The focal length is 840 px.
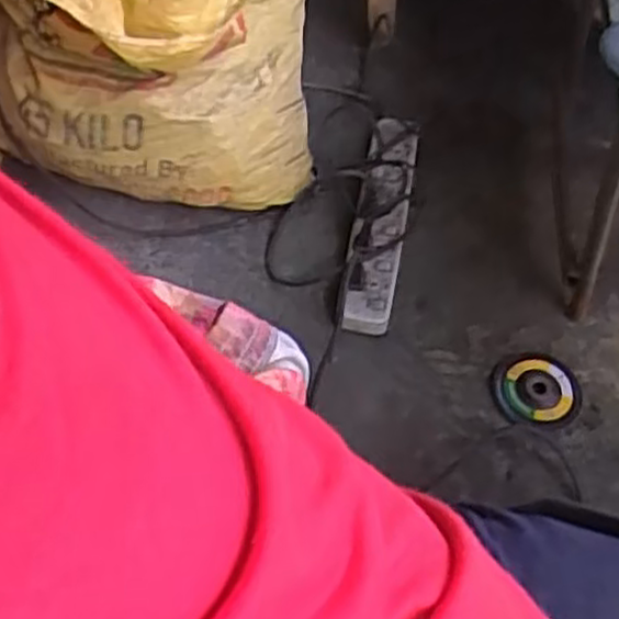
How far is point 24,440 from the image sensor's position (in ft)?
0.480

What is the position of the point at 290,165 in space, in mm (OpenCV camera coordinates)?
(-24, -184, 1063)

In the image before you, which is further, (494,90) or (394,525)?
(494,90)

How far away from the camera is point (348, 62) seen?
4.185 ft

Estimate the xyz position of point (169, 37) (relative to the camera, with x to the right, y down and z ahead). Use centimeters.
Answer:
(-13.5, -26.1, 79.1)

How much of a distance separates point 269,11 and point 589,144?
48.9 centimetres

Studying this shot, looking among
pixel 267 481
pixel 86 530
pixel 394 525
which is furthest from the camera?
pixel 394 525

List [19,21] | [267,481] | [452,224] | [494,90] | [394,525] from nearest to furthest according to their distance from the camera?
1. [267,481]
2. [394,525]
3. [19,21]
4. [452,224]
5. [494,90]

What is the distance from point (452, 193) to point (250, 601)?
0.977 m

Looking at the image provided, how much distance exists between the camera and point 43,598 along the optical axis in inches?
6.06

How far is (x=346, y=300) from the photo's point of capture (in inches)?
38.01

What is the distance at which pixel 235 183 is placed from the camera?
40.48 inches

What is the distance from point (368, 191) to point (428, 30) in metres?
0.299

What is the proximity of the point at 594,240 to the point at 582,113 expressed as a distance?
16.69 inches

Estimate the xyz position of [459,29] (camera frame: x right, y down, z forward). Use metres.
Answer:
(0.216, -0.403, 1.187)

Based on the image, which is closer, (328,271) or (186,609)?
(186,609)

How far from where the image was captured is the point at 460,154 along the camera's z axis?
3.818 ft

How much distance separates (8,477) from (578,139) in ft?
3.758

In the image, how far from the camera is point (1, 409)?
143 millimetres

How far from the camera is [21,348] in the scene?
14.8cm

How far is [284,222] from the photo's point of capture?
3.555 ft

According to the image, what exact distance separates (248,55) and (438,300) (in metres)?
0.376
